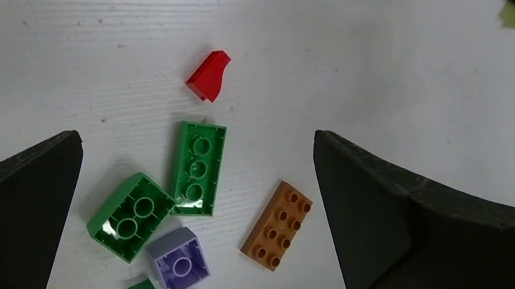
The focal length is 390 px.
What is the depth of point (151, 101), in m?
0.263
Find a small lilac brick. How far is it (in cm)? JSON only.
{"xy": [177, 256], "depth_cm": 25.4}
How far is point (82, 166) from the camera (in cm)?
24.5
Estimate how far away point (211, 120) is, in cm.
28.3
